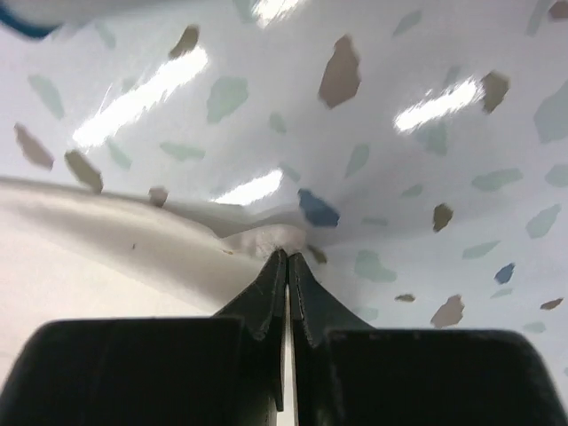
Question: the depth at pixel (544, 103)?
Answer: 11.2 centimeters

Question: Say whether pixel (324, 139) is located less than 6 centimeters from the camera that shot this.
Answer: No

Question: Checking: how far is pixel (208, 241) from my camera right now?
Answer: 16.3 centimeters

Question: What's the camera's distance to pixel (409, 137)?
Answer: 12.4 centimeters

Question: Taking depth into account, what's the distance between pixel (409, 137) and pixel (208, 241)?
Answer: 9.8 centimeters

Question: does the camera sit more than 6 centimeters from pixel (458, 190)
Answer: Yes

